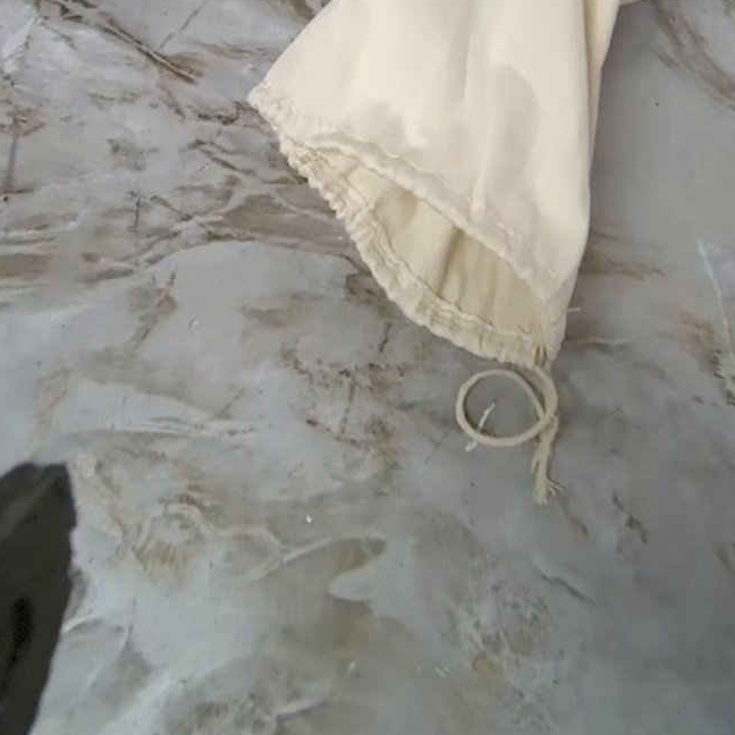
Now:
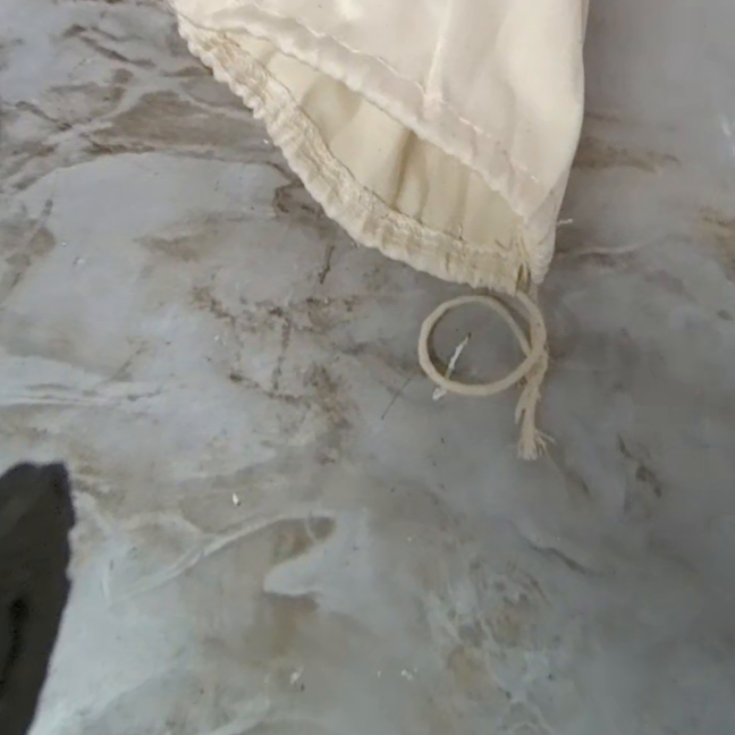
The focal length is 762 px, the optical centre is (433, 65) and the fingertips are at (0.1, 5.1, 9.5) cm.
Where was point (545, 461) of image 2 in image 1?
[553, 506]
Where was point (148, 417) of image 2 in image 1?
[243, 449]
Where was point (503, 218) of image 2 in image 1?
[526, 305]
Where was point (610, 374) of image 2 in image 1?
[607, 441]
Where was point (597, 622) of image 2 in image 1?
[593, 641]
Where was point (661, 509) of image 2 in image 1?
[646, 553]
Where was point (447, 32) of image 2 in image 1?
[488, 159]
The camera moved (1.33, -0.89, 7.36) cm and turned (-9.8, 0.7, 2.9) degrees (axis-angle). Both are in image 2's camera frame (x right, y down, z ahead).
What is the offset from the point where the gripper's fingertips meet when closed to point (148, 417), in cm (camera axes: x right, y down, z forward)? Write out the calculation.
In image 1: (243, 449)
Lens distortion: small
With the camera's turn undone = (243, 449) rotated by (9.8, -0.7, -2.9) degrees = (262, 307)
Shift in x = 262 - 148 = 114 px
Pixels from centre = 262 - 433 = -171 px
Depth = (focal length * move right - pixels from centre * move ahead) / shift = (762 * 1.33 - (-171) * 7.36) / 114 = (1013.46 - (-1258.56)) / 114 = 2272.02 / 114 = 19.9 cm
Right of the camera ≈ -7.5 cm
Down from the camera ≈ 8.6 cm
From the fingertips = (right, down, depth) - fingertips = (-7.5, 8.6, 19.9) - (0.1, 5.1, 9.5) = (-7.6, 3.5, 10.4) cm
Between the fingers? no
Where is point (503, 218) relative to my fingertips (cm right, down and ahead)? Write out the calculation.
In image 1: (526, 305)
Lens distortion: small, but non-square pixels can throw off triangulation
Estimated depth ≈ 23.0 cm
Right of the camera ≈ 2.1 cm
Down from the camera ≈ 4.3 cm
From the fingertips = (right, down, depth) - fingertips = (2.1, 4.3, 23.0) - (0.1, 5.1, 9.5) = (2.0, -0.8, 13.5) cm
Between the fingers? no
